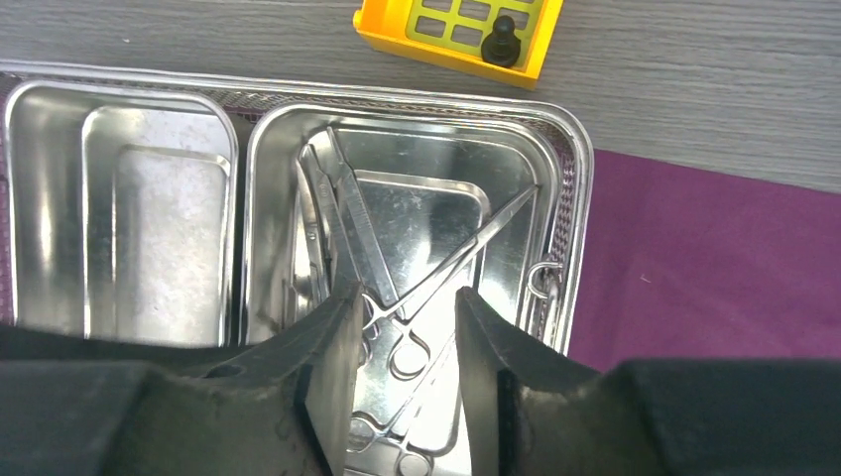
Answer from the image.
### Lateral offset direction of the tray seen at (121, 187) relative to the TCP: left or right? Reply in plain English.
The side of the gripper that the tray seen at (121, 187) is on is the left.

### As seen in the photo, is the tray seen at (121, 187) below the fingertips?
No.

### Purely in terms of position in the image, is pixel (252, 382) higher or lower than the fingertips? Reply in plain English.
In the image, pixel (252, 382) appears lower than the fingertips.

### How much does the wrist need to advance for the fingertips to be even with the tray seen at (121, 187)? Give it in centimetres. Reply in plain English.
Along the gripper's pointing direction, the tray seen at (121, 187) lies ahead of the fingertips by 14 cm.

